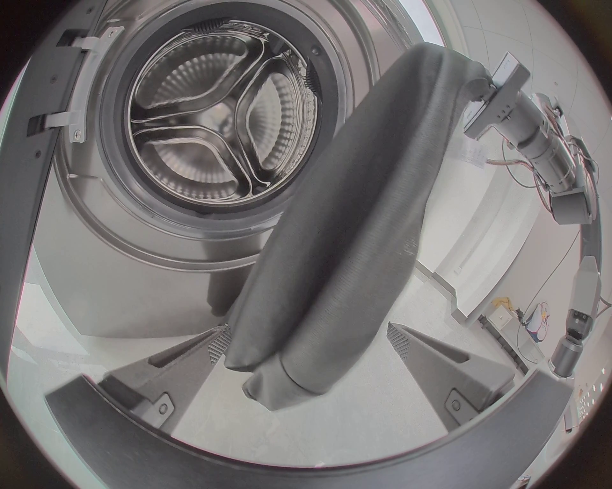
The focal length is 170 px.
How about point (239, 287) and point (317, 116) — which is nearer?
point (317, 116)

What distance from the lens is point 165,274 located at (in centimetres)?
20.4

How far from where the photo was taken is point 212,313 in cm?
31.1

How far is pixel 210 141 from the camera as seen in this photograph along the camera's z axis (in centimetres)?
35.2

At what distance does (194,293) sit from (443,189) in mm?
2440

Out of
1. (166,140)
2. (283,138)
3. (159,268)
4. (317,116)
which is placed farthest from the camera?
(283,138)

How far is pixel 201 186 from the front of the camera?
40.7 cm

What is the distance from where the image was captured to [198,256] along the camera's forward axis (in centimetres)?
23.0

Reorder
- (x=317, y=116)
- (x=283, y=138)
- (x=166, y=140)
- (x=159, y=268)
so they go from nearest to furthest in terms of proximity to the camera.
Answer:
(x=159, y=268) < (x=317, y=116) < (x=166, y=140) < (x=283, y=138)

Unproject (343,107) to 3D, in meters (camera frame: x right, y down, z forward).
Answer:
(0.056, -0.203, 0.199)

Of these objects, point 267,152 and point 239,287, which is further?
point 267,152

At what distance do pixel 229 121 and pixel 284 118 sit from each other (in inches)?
6.78

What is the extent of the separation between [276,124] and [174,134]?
290mm

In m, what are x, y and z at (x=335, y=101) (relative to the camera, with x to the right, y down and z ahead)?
(0.044, -0.209, 0.194)

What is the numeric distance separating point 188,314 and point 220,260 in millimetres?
149

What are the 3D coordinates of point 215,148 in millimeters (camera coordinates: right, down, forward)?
(-241, -255, 370)

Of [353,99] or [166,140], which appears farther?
[166,140]

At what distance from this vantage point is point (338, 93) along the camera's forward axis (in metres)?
0.18

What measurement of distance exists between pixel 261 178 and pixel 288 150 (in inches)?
5.11

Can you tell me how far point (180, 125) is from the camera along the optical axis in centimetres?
29.0

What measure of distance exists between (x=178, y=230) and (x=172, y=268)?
0.07m

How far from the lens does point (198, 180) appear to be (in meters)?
0.39

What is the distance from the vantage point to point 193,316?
28.8 centimetres
